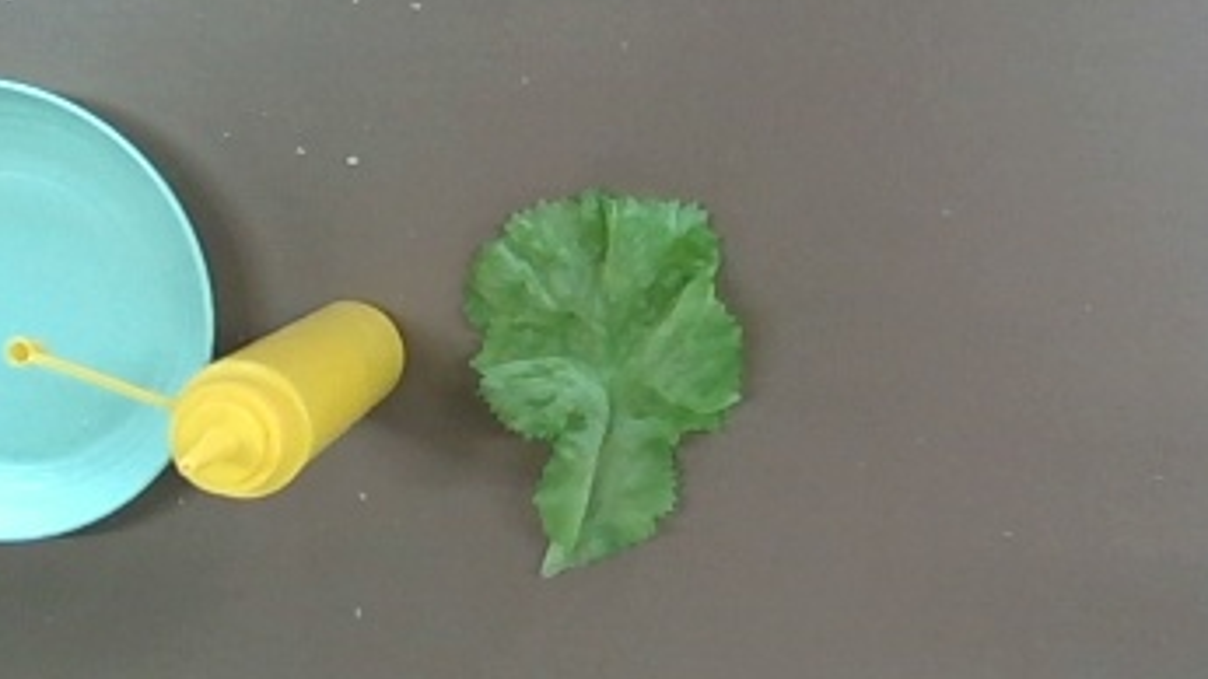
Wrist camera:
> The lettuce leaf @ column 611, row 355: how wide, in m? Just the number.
0.110
